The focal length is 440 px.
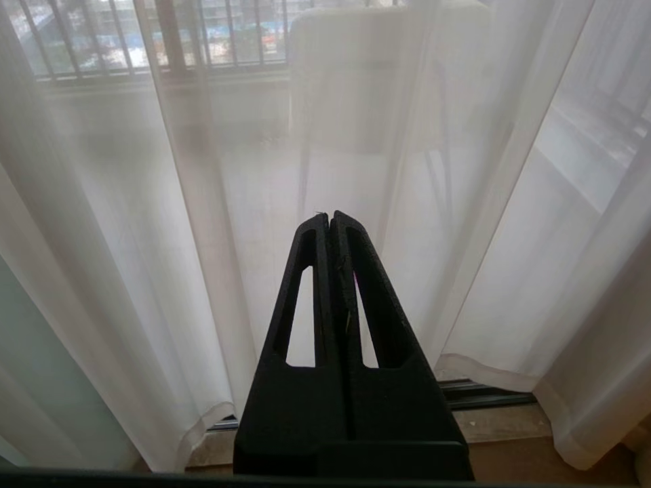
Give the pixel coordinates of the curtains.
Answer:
[129, 237]

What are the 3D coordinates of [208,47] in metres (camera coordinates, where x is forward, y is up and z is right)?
(0.446, 0.205, -0.123)

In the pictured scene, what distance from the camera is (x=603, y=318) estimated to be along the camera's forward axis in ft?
3.134

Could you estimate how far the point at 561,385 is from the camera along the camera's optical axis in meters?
1.041

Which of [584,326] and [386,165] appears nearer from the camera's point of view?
[386,165]

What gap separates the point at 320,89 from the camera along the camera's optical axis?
50.1 centimetres

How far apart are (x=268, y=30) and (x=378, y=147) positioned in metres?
0.195

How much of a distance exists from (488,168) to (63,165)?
1.761ft

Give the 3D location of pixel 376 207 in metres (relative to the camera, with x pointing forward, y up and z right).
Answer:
(0.619, 0.051, 0.069)

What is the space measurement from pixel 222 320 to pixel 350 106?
397 millimetres

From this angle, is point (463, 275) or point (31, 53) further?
point (463, 275)

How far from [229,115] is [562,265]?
66.9 cm

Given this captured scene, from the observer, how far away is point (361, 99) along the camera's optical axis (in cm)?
51.7

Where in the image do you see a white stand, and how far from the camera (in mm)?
(373, 80), 506 mm

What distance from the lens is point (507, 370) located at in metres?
1.031

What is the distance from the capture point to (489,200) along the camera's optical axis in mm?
627

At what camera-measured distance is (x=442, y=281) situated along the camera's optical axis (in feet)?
2.390

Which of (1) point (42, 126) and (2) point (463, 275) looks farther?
(2) point (463, 275)

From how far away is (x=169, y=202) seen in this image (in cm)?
55.7
